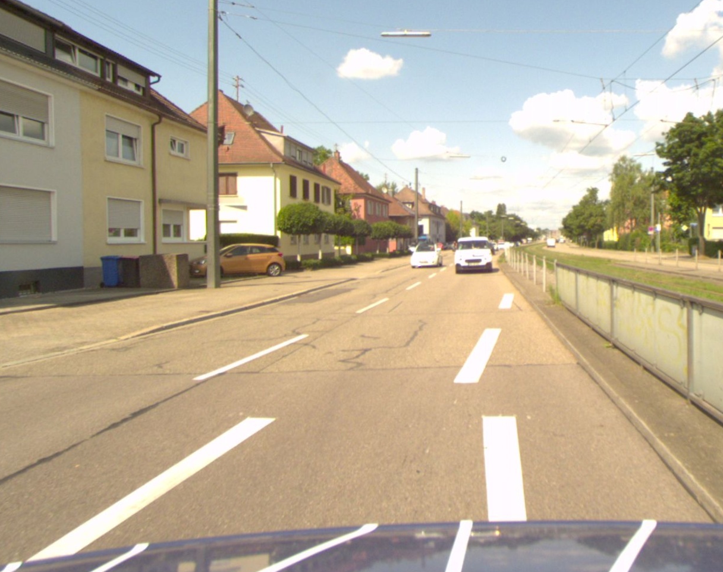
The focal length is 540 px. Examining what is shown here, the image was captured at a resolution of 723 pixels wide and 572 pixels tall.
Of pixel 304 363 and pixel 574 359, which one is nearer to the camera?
pixel 574 359

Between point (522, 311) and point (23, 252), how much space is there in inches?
557

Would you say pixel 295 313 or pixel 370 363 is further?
pixel 295 313

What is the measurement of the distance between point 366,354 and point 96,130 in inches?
624

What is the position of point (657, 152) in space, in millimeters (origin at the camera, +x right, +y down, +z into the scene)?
(25142, -11240, 41265)

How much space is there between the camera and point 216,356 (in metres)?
9.21

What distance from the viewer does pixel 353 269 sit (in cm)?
3348

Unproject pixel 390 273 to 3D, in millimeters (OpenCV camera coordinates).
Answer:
(1927, -723, 30253)

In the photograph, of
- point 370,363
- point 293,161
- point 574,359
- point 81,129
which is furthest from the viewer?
point 293,161

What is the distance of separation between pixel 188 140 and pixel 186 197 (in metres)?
2.48

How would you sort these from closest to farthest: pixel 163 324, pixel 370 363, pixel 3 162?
pixel 370 363 < pixel 163 324 < pixel 3 162

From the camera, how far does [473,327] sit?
10298 mm

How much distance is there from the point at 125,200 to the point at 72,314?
8.04 meters

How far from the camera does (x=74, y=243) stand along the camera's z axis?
19.3 meters

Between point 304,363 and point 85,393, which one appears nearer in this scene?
point 85,393

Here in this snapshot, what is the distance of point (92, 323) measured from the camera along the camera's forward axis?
43.1 ft

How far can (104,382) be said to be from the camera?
794 centimetres

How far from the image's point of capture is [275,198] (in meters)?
36.0

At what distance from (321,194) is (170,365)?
115 feet

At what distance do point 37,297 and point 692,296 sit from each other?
774 inches

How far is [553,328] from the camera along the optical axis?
9792 mm

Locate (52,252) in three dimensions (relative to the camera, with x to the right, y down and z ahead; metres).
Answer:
(-8.97, -1.10, 18.50)

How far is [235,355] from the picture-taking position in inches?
366
